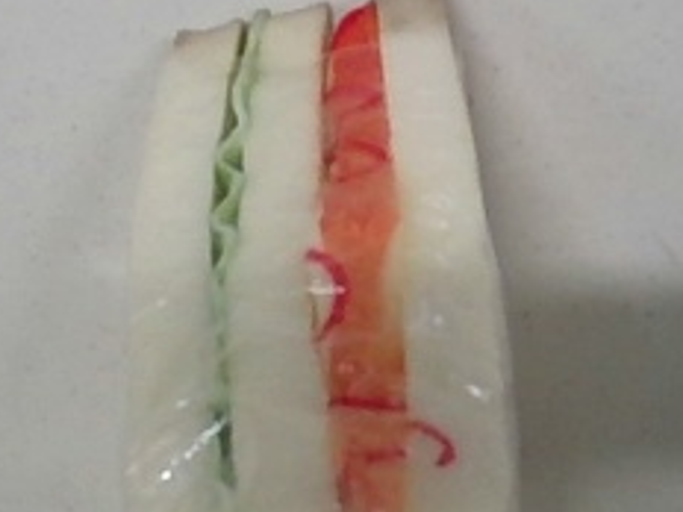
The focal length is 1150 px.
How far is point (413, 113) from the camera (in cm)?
16.6
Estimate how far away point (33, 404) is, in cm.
21.1
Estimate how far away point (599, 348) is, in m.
0.20
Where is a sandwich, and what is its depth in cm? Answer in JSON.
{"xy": [316, 434], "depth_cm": 14.2}
